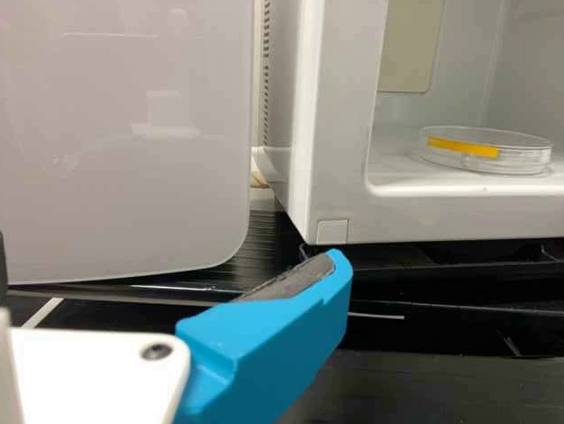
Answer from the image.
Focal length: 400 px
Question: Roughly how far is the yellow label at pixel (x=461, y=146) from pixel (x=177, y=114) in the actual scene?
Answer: Roughly 196 millimeters in a straight line.

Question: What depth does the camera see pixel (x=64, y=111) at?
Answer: About 218 millimeters.

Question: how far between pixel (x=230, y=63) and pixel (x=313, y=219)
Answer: I get 97 millimeters.

